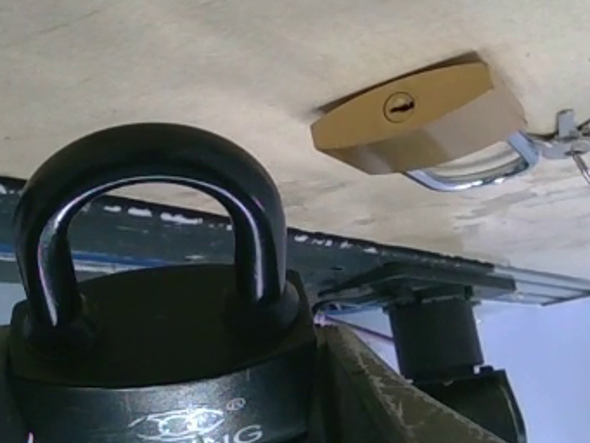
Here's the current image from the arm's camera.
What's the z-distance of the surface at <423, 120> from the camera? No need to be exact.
22 centimeters

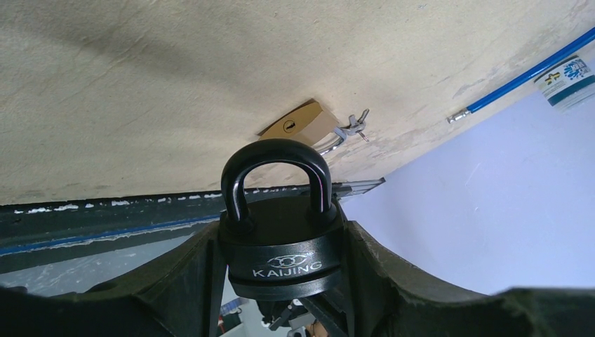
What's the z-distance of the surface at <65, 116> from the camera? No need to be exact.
13 centimeters

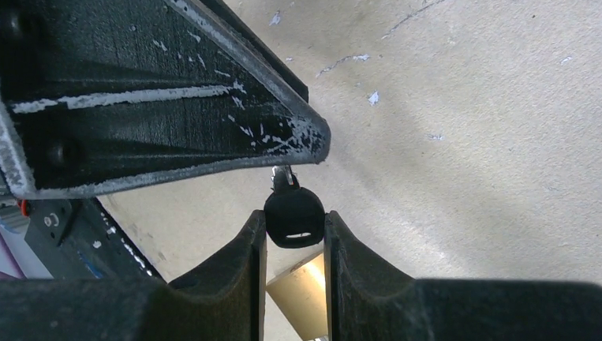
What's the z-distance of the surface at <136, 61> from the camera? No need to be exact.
9 centimeters

